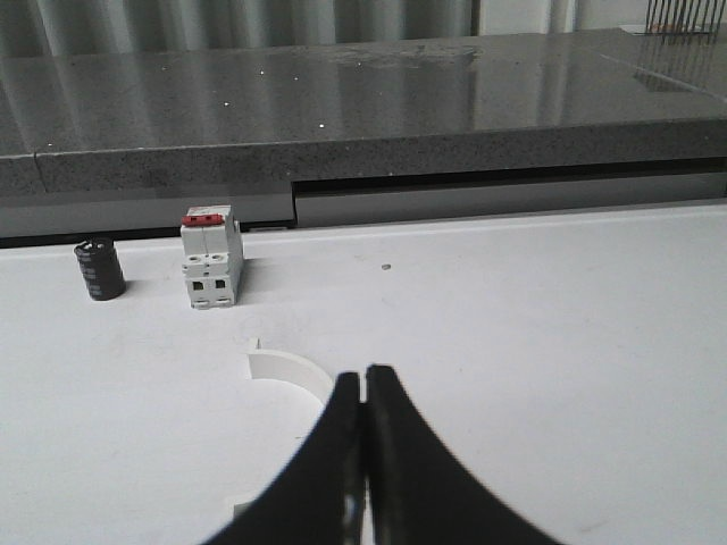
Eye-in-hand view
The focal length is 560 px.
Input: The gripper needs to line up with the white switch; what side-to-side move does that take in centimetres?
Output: left 12.4
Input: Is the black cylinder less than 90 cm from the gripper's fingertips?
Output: yes
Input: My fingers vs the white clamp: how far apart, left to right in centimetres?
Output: left 5.6
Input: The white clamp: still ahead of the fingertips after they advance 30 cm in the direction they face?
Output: no
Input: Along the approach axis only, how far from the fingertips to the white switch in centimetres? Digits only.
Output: 32.0
